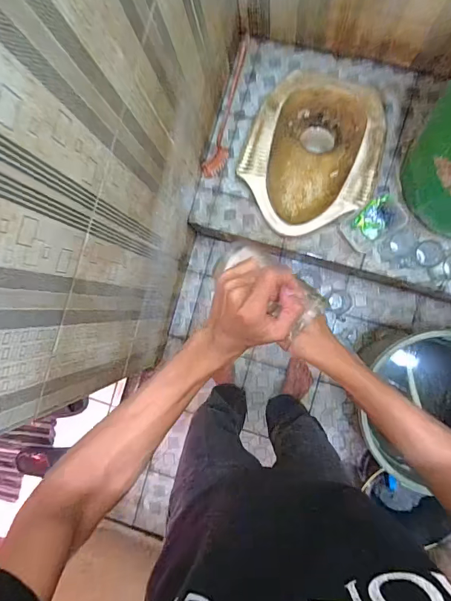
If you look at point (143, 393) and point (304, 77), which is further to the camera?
point (304, 77)

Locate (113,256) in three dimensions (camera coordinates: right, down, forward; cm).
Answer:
(-22.9, -9.1, 79.7)

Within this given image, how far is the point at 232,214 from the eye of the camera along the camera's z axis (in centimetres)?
126.3

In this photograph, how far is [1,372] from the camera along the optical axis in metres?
0.563

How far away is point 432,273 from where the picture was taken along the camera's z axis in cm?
111.8

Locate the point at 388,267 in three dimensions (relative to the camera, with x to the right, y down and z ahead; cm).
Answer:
(49.8, -10.1, 119.2)

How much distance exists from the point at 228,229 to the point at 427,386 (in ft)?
2.740

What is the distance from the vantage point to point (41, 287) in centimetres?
59.7

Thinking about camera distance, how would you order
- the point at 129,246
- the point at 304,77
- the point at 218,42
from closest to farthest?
the point at 129,246 → the point at 218,42 → the point at 304,77

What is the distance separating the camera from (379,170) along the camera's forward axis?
3.810ft

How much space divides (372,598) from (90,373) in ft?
2.518

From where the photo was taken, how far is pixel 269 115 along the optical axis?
118.8cm

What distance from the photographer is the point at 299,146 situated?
4.299 ft

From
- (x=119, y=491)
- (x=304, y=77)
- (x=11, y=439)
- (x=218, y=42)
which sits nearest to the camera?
(x=119, y=491)

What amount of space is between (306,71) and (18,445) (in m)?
1.674

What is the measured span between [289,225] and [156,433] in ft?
3.045

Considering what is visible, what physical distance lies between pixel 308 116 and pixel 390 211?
42.7 centimetres

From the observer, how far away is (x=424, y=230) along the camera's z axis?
1.166 m

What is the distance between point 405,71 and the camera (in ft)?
3.866

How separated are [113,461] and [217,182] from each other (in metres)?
1.031

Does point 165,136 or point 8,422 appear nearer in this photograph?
point 8,422

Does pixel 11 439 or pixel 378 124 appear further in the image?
pixel 11 439

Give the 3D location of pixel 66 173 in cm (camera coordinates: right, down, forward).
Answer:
(-23.5, -18.8, 57.7)
